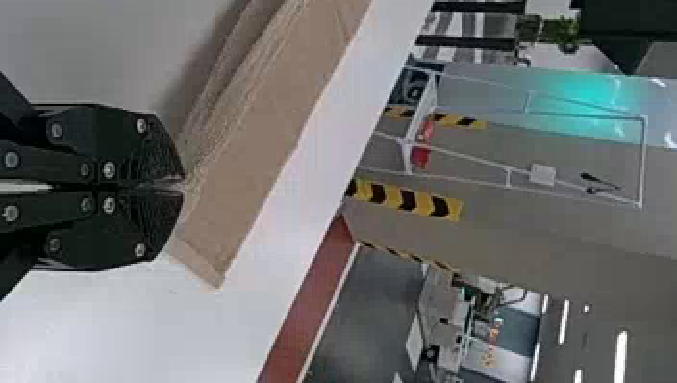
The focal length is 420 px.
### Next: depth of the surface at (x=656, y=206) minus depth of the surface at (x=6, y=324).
1.82 meters

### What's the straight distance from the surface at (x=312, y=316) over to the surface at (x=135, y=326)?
2.65 meters

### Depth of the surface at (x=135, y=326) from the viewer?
0.38 meters

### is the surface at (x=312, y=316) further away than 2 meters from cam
yes

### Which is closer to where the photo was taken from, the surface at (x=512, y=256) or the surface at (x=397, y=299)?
the surface at (x=512, y=256)

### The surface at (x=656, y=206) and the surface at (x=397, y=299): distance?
3.41 meters

